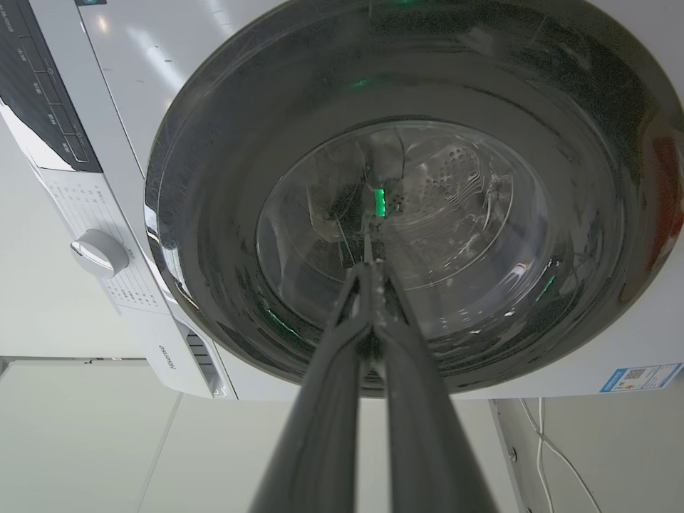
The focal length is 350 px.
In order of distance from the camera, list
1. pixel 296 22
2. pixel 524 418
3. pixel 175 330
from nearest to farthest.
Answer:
pixel 296 22 → pixel 175 330 → pixel 524 418

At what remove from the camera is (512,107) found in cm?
24.3

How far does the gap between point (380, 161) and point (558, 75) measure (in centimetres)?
16.4

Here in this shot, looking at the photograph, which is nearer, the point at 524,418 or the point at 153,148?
the point at 153,148

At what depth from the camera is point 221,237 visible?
344 millimetres

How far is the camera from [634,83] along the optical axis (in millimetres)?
230

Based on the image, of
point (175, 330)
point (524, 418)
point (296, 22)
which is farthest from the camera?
point (524, 418)

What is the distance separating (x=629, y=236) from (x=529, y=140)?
14.0 cm

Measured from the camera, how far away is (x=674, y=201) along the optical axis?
283mm

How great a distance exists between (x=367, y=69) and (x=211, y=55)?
115mm

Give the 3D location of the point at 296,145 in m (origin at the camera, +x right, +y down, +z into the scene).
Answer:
(-0.036, -0.088, 0.282)

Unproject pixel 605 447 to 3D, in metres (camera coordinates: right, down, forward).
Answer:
(0.588, 0.428, 0.735)

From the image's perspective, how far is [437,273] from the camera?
1.428ft

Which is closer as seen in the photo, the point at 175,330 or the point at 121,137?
the point at 121,137

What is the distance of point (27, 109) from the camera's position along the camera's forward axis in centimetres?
34.9

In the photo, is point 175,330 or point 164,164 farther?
point 175,330

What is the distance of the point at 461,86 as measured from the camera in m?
0.238

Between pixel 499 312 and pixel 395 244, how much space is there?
15.4 centimetres

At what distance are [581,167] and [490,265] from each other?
0.164m

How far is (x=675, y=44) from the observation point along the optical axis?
245mm

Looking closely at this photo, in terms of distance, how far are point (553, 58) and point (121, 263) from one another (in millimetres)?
479

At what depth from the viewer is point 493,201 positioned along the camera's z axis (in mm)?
355

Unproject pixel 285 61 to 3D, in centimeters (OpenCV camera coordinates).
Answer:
(-3.9, -13.3, 24.1)
